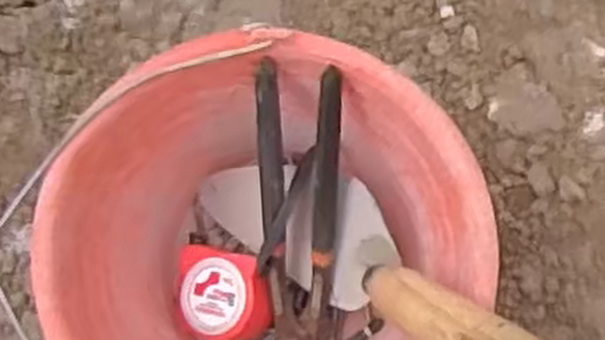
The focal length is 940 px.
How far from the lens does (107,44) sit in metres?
0.693

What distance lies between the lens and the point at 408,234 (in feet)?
1.935

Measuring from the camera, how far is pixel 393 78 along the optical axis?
510 millimetres

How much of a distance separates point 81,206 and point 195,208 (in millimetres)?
135

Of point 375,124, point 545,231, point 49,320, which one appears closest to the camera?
point 49,320

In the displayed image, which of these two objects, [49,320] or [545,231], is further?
[545,231]

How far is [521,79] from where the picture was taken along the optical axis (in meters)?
0.661

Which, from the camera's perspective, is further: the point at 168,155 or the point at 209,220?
the point at 209,220

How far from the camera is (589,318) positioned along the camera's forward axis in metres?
0.627

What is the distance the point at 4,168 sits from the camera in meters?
0.680

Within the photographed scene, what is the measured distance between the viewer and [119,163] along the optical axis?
547mm

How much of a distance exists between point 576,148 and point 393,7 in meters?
0.167

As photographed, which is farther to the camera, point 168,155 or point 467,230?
point 168,155

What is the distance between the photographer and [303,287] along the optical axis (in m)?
0.615

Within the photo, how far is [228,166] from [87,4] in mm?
168

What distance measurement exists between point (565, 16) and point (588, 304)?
20.4cm

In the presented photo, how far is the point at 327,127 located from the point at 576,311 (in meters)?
0.234

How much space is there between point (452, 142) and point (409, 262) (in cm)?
11.9

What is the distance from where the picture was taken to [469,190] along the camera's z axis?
49.8 cm

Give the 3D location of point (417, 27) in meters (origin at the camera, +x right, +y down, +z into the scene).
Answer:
(0.084, -0.104, 0.683)

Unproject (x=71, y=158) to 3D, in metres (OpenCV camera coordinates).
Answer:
(-0.125, -0.006, 0.515)

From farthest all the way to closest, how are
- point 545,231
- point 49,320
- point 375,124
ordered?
point 545,231 → point 375,124 → point 49,320

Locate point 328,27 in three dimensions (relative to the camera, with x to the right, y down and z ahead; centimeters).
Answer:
(1.9, -10.3, 68.6)
